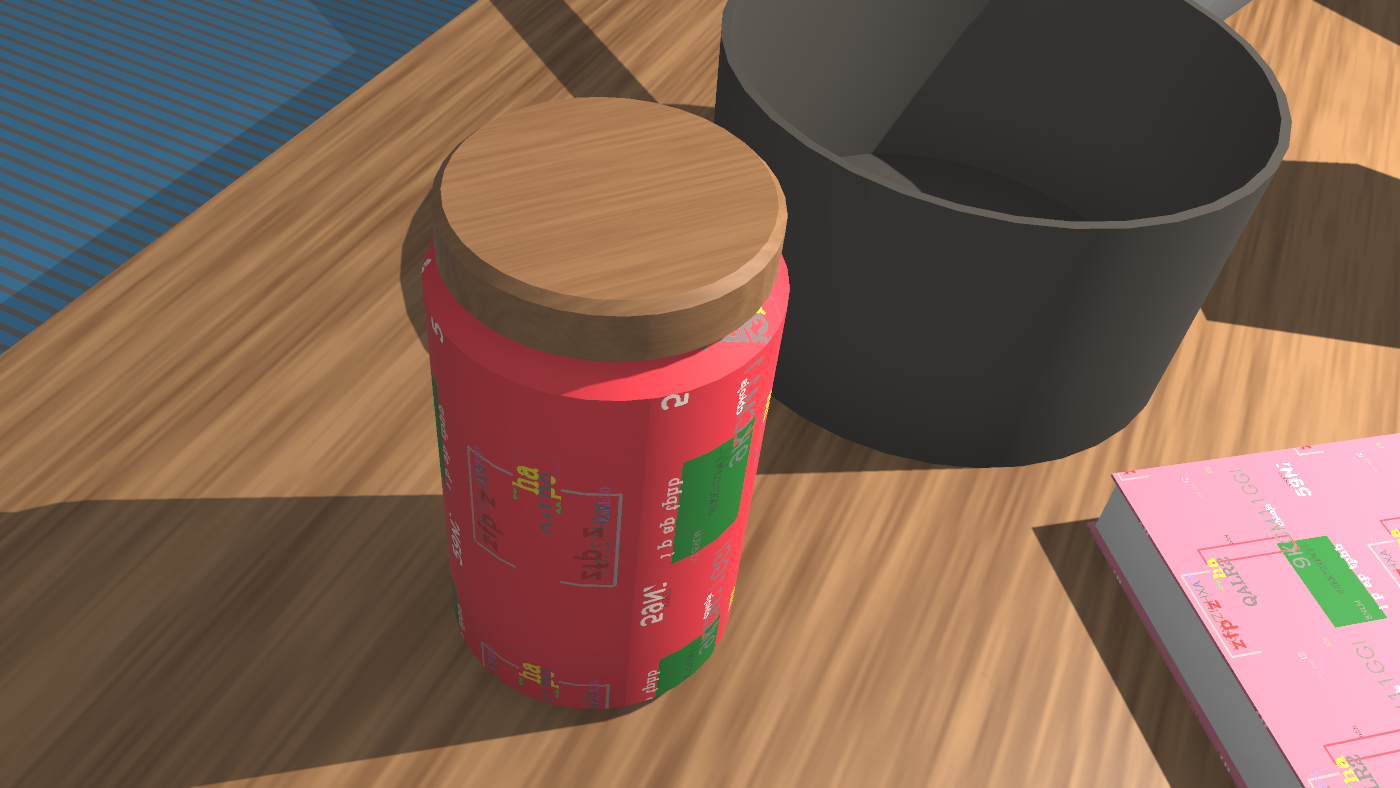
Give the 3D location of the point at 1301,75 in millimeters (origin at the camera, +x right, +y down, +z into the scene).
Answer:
(282, -149, 567)

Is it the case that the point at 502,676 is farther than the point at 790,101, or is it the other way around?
the point at 790,101

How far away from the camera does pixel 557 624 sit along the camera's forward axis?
0.272m

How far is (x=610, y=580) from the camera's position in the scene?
26.0cm

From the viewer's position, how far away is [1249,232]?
1.556 feet

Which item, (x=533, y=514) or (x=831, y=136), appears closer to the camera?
(x=533, y=514)

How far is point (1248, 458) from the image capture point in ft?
1.161

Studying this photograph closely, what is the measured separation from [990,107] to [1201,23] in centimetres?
8.7

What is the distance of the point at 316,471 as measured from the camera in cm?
35.0

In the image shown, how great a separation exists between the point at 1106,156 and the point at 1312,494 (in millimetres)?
155

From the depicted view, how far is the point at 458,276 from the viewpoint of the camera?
0.719 feet

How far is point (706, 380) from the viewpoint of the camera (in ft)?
0.739

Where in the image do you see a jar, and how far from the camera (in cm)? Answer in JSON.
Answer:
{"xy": [600, 388], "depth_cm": 22.0}

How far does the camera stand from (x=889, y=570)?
0.343m

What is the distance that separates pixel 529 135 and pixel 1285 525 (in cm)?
23.6

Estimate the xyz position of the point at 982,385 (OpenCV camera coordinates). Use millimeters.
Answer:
(81, -2, 347)

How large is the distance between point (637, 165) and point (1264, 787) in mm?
216

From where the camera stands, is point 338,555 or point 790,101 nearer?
point 338,555
